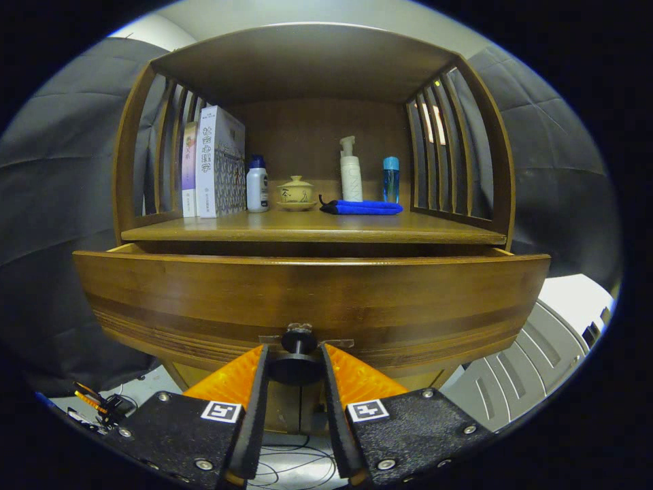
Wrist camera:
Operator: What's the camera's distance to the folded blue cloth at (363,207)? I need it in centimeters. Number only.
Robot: 39.5
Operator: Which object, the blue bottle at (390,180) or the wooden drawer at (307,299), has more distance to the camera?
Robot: blue bottle
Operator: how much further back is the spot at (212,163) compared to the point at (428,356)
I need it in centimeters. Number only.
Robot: 15.4
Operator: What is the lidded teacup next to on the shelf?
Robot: The lidded teacup is next to a white bottle with a dark blue cap.
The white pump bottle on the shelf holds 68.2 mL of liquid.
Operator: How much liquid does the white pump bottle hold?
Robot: 68.2 mL
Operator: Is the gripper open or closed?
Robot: Partly open, around the knob
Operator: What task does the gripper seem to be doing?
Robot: It seems to be opening or closing a wooden drawer by its knob.
